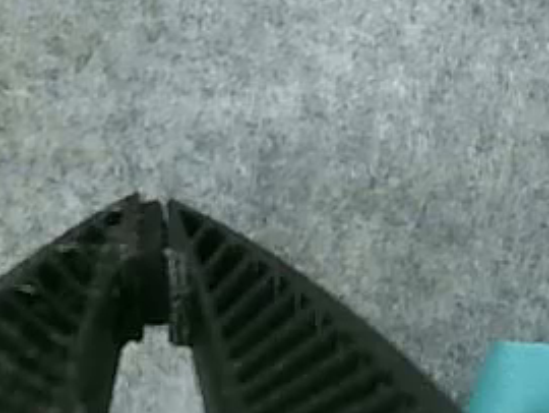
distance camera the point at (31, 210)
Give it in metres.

0.168

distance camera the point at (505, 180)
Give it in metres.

0.189

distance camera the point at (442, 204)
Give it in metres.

0.185

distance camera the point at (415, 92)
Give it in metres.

0.186

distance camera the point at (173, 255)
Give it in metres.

0.125

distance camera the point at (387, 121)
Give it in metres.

0.184

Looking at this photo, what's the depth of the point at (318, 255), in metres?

0.178

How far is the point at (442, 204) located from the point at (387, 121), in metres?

0.020

